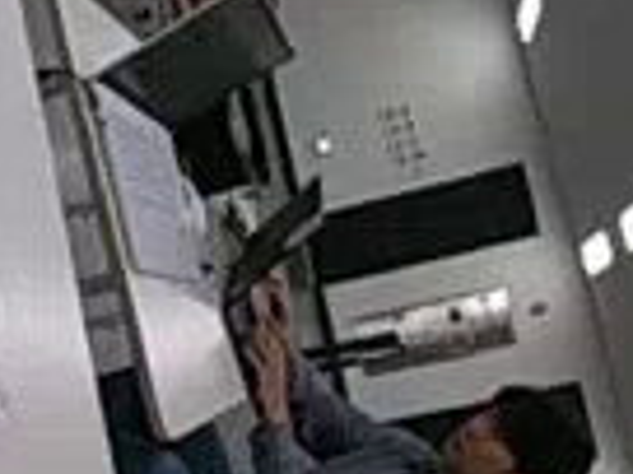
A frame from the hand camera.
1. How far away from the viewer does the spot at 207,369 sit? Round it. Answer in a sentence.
Seen from the camera, the spot at 207,369 lies at a depth of 146 cm.
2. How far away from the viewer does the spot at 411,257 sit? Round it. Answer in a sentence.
Seen from the camera, the spot at 411,257 lies at a depth of 789 cm.
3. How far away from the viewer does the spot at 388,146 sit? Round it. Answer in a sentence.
Seen from the camera, the spot at 388,146 lies at a depth of 792 cm.
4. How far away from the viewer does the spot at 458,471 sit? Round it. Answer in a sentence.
Seen from the camera, the spot at 458,471 lies at a depth of 192 cm.
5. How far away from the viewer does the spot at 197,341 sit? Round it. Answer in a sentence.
Seen from the camera, the spot at 197,341 lies at a depth of 143 cm.
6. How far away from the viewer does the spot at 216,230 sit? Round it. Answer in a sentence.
Seen from the camera, the spot at 216,230 lies at a depth of 177 cm.
